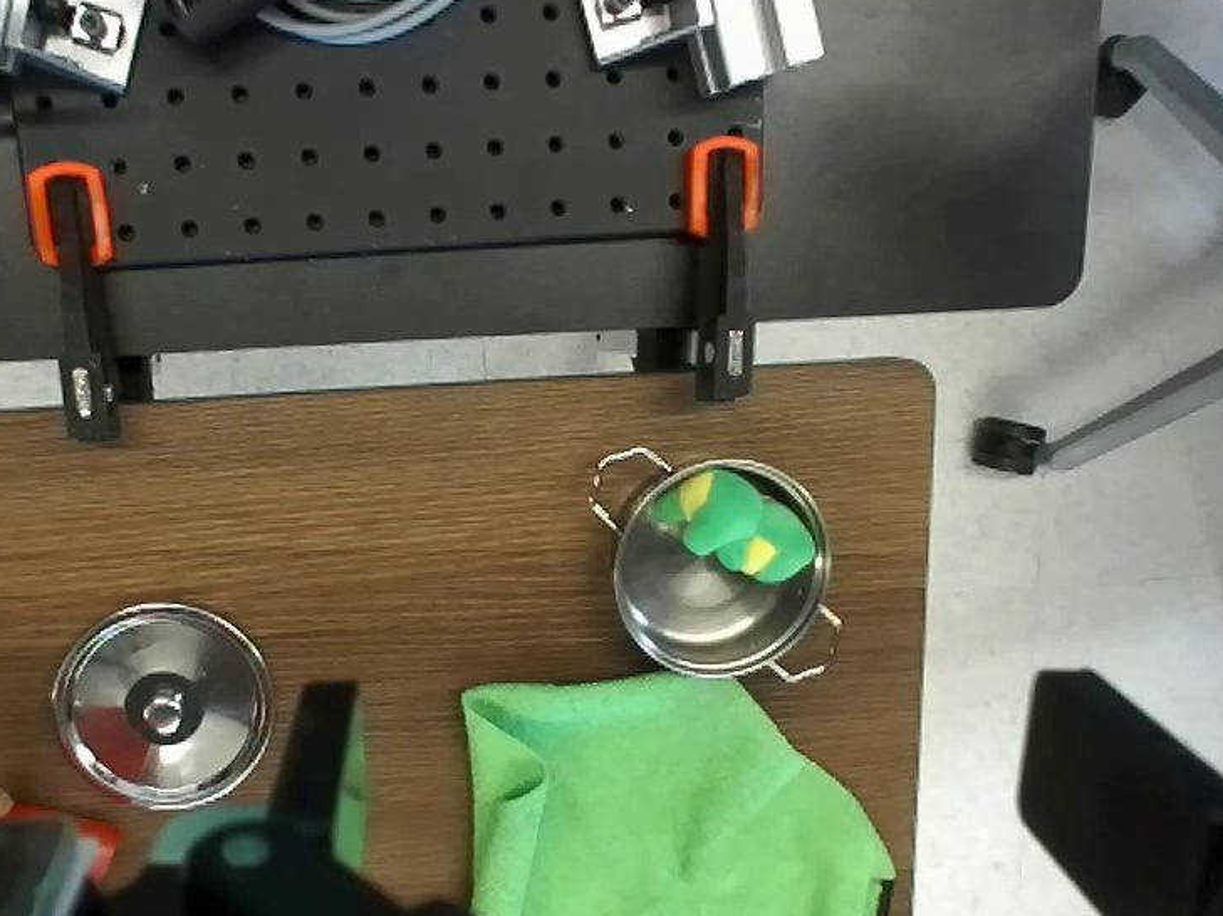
| estimated depth of the green cloth at (681, 854) | 23in. |
| the round metal lid at (160, 690) width estimate | 4in. |
| 3D distance between the green cloth at (681, 854) and the round metal lid at (160, 690) | 10in. |
